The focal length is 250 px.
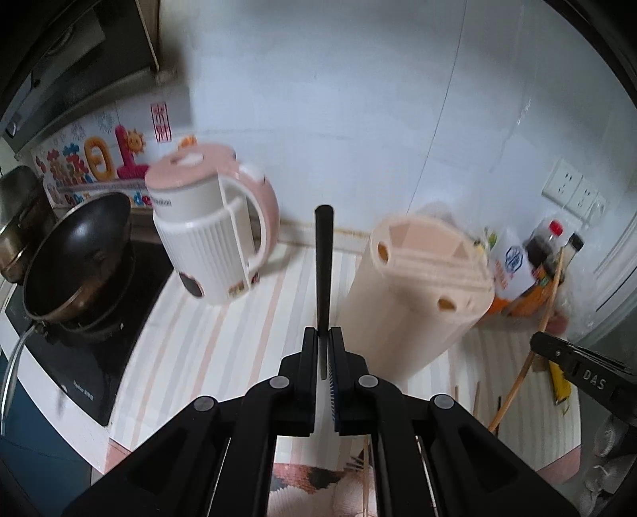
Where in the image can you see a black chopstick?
(323,255)

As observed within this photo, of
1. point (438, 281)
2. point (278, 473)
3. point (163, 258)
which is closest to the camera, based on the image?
point (438, 281)

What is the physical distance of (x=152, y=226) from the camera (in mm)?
504

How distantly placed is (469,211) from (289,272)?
36.7 cm

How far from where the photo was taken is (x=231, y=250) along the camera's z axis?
33.9 centimetres

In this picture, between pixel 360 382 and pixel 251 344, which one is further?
pixel 251 344

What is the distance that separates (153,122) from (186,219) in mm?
268

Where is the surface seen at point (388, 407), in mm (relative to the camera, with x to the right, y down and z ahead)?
(21, 42, 65)

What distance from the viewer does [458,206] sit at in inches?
14.88

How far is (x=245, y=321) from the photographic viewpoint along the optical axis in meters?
0.39

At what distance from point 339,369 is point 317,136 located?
0.35m

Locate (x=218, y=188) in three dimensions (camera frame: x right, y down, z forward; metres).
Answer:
(-0.123, -0.101, 0.266)

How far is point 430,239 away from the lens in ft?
0.87

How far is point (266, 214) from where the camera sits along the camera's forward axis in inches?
11.32

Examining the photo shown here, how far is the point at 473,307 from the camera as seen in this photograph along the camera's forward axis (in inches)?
7.60

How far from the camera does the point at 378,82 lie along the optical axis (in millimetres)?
258

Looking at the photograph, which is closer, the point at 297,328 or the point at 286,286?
the point at 297,328

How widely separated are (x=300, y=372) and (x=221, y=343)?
1.047 ft
